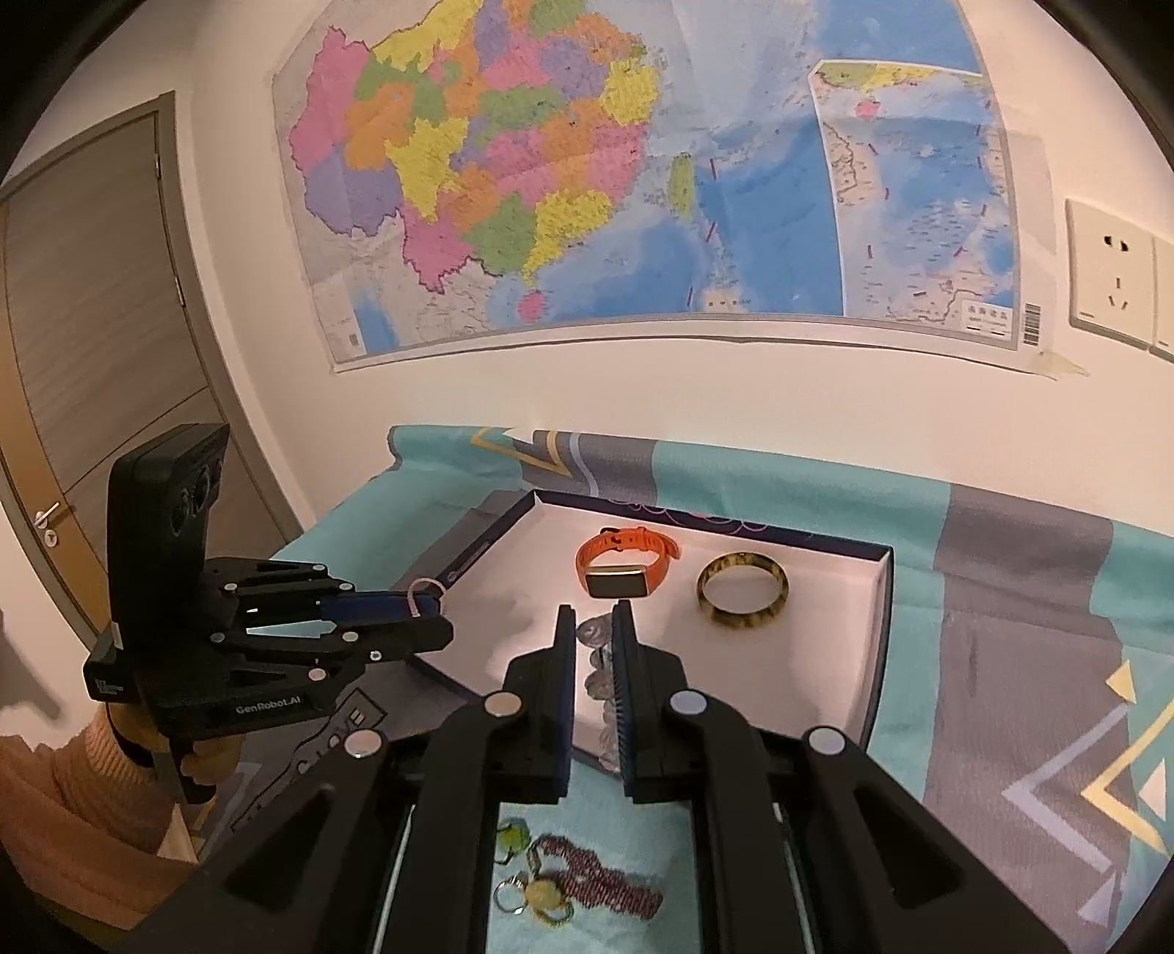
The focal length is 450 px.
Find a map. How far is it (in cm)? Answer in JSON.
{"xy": [491, 166], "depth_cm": 31.8}
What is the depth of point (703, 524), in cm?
31.7
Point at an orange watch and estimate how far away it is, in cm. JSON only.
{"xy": [629, 581], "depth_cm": 29.5}
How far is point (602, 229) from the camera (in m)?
0.311
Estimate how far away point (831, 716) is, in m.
0.196
